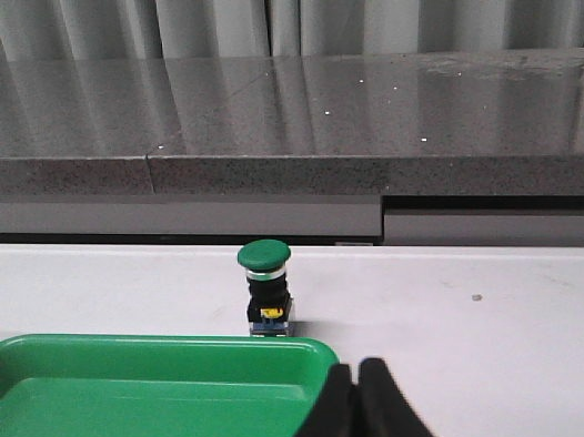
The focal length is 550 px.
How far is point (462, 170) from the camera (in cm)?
49.8
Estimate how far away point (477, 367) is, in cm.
38.9
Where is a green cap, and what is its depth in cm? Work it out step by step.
Location: (262, 255)
Edges: (238, 255), (290, 255)
Apparent span = 290 − 238 = 52 px
Real span ≈ 3.7 cm
Distance = focal length × real span / apparent span = 550 × 3.7 / 52 = 39.1 cm
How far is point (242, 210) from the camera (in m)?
0.560
